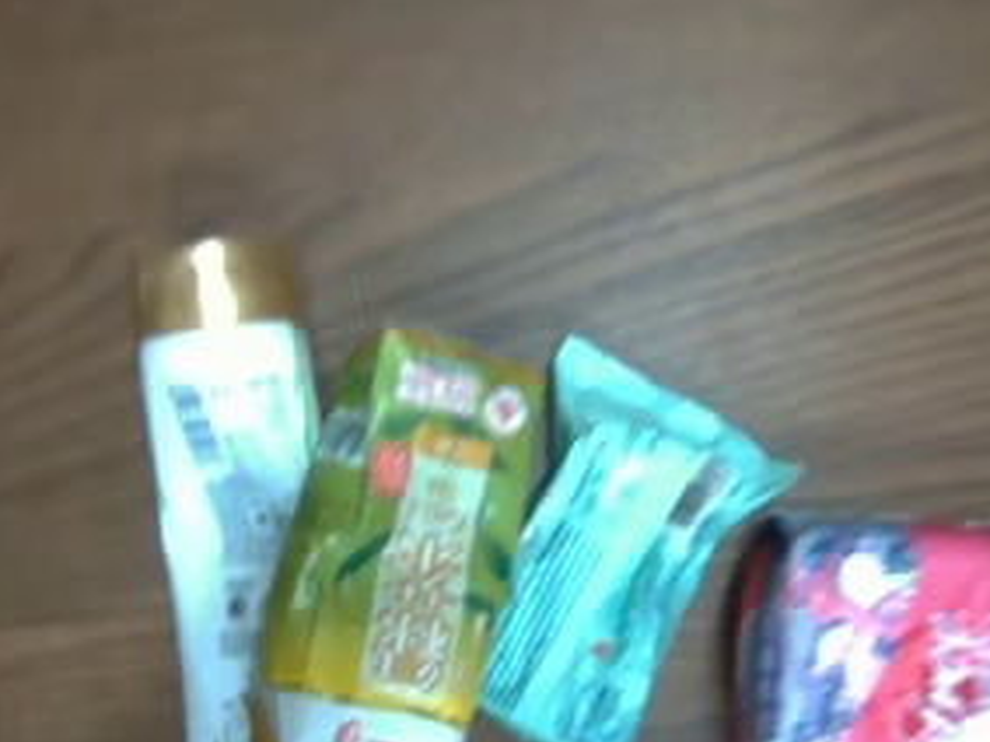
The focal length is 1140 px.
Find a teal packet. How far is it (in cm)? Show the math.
Position in the image: (662, 477)
Edge pixels: (497, 715), (686, 400)
Apparent span = √((686 − 497)² + (715 − 400)²) = 367 px
Physical span ≈ 11.7 cm
Distance = focal length × physical span / apparent span = 1140 × 11.7 / 367 = 36.3 cm
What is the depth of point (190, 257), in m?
0.330
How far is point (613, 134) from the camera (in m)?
0.383
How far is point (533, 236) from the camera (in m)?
0.381
